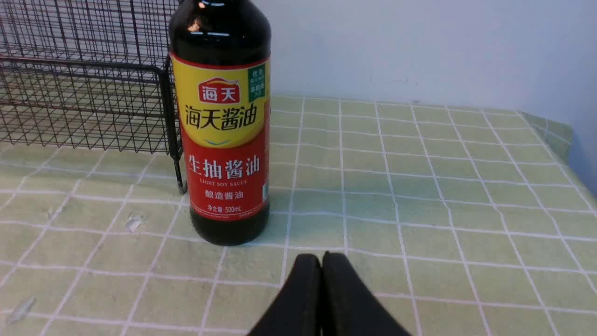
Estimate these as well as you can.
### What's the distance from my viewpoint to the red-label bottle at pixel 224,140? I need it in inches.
11.2 inches

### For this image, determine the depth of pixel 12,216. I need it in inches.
14.1 inches

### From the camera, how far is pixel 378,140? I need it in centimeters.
50.2 centimeters

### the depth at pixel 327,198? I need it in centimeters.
40.4 centimeters

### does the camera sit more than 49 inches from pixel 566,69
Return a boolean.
false

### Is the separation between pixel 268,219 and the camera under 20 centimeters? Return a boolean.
false

